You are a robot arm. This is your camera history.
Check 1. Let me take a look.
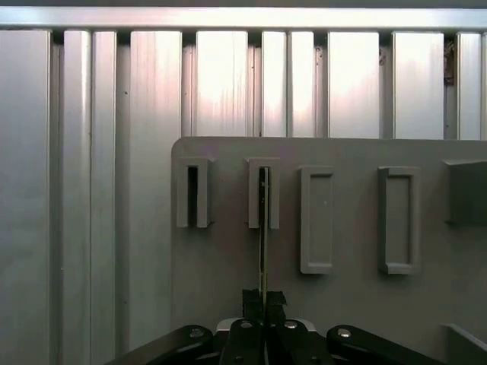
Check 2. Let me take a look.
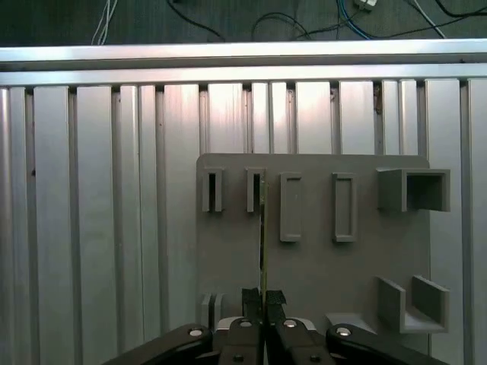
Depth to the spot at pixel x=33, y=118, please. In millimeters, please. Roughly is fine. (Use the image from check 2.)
Along the camera's viewing axis, the spot at pixel x=33, y=118 is 277 millimeters out.
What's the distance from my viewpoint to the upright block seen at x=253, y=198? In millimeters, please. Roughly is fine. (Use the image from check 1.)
The depth of the upright block seen at x=253, y=198 is 154 millimeters.
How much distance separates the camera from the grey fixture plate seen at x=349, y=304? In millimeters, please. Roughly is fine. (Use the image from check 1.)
The z-distance from the camera to the grey fixture plate seen at x=349, y=304 is 172 millimeters.
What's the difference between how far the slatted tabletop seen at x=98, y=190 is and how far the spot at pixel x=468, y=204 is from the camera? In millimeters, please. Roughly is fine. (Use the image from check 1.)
The slatted tabletop seen at x=98, y=190 sits deeper in the scene than the spot at pixel x=468, y=204, by 24 millimeters.
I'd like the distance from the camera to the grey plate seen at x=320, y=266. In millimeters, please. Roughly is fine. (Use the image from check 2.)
The estimated depth of the grey plate seen at x=320, y=266 from the camera is 265 millimeters.
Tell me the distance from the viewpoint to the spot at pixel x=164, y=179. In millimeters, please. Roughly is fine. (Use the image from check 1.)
From the lens, the spot at pixel x=164, y=179 is about 181 millimeters away.
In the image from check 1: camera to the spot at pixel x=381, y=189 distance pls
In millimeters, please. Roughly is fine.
The spot at pixel x=381, y=189 lies at roughly 168 millimeters from the camera.
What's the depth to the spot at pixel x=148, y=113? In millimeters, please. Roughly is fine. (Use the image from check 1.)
The spot at pixel x=148, y=113 has a depth from the camera of 182 millimeters.
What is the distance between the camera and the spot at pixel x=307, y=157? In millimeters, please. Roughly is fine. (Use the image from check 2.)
From the lens, the spot at pixel x=307, y=157 is about 265 millimeters away.
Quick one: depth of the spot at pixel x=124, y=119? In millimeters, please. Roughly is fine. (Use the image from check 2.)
The estimated depth of the spot at pixel x=124, y=119 from the camera is 274 millimeters.
